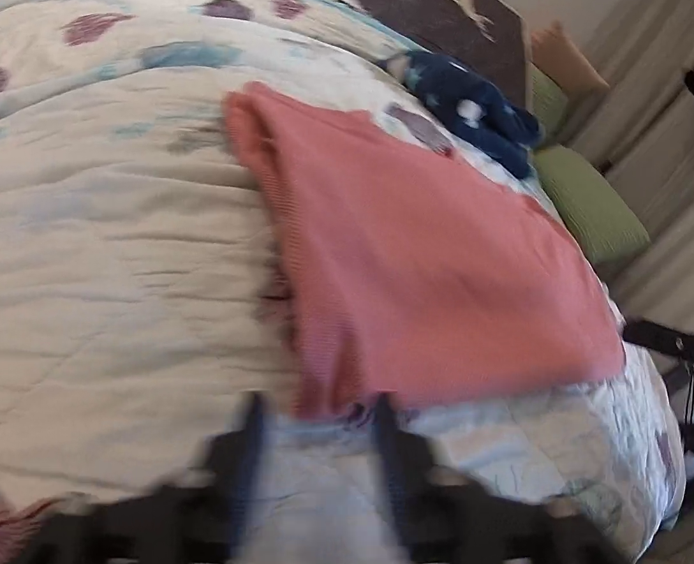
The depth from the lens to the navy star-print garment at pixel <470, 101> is 50.3cm.
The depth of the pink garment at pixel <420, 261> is 20.9cm.
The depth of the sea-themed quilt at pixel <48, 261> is 14.3cm.
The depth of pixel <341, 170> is 22.6cm.
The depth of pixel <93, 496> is 9.0cm.
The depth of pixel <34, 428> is 9.7cm.
